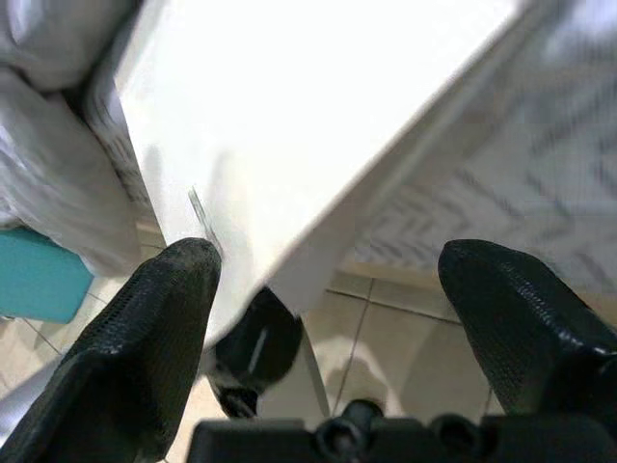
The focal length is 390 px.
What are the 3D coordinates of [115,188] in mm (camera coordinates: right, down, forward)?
(-178, -35, 359)

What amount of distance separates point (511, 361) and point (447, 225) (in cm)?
10.7

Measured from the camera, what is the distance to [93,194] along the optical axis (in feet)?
1.129

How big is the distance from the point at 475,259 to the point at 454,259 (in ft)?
0.033

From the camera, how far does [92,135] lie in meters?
0.299

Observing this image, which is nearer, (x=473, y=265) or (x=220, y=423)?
(x=220, y=423)

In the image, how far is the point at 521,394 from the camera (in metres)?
0.069

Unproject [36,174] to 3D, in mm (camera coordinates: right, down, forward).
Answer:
(-216, -42, 308)

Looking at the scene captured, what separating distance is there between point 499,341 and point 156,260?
70 mm

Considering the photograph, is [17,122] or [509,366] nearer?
[509,366]

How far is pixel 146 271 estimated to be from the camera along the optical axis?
7.4cm

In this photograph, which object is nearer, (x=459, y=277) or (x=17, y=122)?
(x=459, y=277)

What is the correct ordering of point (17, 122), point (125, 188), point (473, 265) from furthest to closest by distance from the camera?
1. point (125, 188)
2. point (17, 122)
3. point (473, 265)

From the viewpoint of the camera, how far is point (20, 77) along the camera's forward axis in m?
0.247

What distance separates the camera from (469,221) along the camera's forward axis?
0.163 m

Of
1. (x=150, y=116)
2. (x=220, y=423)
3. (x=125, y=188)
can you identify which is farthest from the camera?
(x=125, y=188)

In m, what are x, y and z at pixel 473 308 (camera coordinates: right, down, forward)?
(0.037, 0.018, 0.085)

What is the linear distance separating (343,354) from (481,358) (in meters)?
0.589

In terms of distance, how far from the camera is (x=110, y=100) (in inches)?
10.10

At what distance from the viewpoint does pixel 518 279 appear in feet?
0.234

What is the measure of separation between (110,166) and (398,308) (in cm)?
45.3

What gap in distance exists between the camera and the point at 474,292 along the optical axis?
0.084 meters

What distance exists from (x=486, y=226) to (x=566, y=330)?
0.107 metres
